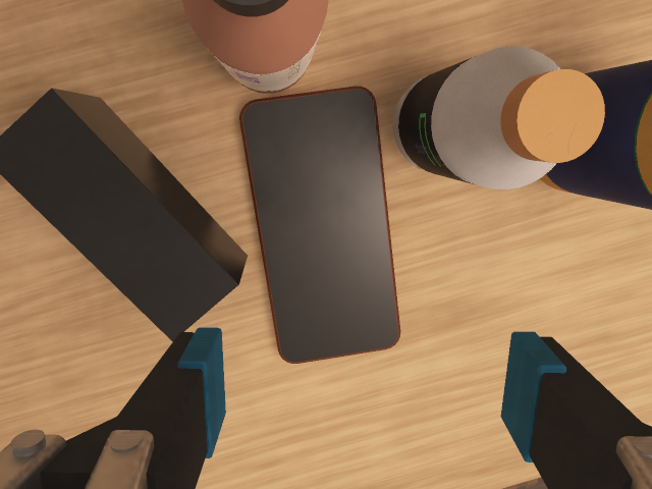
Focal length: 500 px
Input: Estimate the straight-line distance from the gripper tips to the bottle at (260, 38).
Output: 0.106 metres
Input: Gripper needs to face the block. What's the shift across and up/down?
Output: left: 0.104 metres; up: 0.015 metres
Input: Looking at the image, is the phone situated on the gripper's left or right?
Output: left
Input: to reach the spot at (107, 225) the gripper should move how much each direction in its frame
Output: left: 0.110 metres; up: 0.007 metres; forward: 0.115 metres
Input: With 0.3 metres more along my pointing direction, would I still be short of the phone? (yes/no)
Output: no
Input: Is the bottle at (498, 118) to the gripper's left or to its right?
Output: right
Input: How far does the block lie from the point of view of this shot?
Output: 0.230 metres
